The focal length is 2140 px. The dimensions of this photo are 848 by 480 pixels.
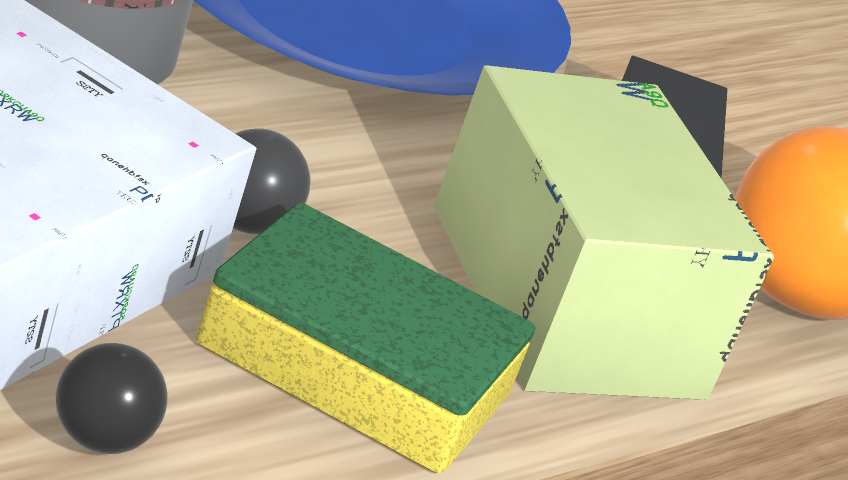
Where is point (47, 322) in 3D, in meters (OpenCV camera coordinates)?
(-0.122, 0.027, 0.696)

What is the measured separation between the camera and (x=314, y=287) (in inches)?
29.02

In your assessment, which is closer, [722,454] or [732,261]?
[732,261]

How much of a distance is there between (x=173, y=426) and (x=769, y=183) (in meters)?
0.28

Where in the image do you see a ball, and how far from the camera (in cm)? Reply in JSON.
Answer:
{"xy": [111, 398], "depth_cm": 66.2}

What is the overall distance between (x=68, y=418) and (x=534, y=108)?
23.7 cm

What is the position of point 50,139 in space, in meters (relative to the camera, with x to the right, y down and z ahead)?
(-0.126, -0.034, 0.720)

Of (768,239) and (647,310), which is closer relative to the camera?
(647,310)

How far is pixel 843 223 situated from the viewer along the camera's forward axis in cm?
83.7

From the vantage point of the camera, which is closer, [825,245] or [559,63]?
[825,245]

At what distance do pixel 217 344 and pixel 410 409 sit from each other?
2.90 inches

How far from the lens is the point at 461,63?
3.186ft

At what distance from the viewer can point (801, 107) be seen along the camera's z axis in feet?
3.46

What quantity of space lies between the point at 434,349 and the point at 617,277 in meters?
0.08

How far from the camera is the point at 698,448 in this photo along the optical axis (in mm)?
2459

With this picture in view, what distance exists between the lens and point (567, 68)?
1009mm

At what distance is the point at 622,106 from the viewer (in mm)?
837

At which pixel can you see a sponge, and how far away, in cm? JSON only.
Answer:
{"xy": [365, 335], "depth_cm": 72.2}

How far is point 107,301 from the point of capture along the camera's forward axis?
72.3cm
